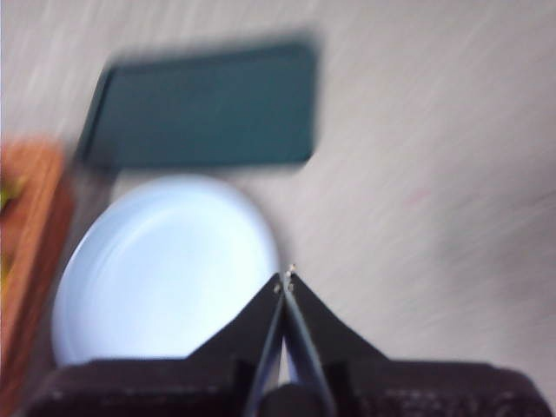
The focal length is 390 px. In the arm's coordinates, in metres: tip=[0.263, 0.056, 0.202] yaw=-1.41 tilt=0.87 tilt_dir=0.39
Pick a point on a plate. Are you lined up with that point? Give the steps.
Plate: pixel (176, 256)
Spot straight below the gripper: (351, 360)
Error right in the picture ≈ -0.154 m
Error up in the picture ≈ 0.092 m
Picture right, in the arm's axes = (cos(yaw), sin(yaw)) = (cos(-1.41), sin(-1.41)) = (0.160, -0.987)
Picture up, in the arm's axes = (-sin(yaw), cos(yaw)) = (0.987, 0.160)
Move = error right * picture right + error up * picture up = -0.154 * (0.160, -0.987) + 0.092 * (0.987, 0.160) = (0.066, 0.167) m
Target = tip + move = (0.263, 0.056) + (0.066, 0.167) = (0.329, 0.223) m
Length of the move = sqrt(0.066^2 + 0.167^2) = 0.180 m
Lined up (within 0.02 m)? 0.180 >= 0.02, so no
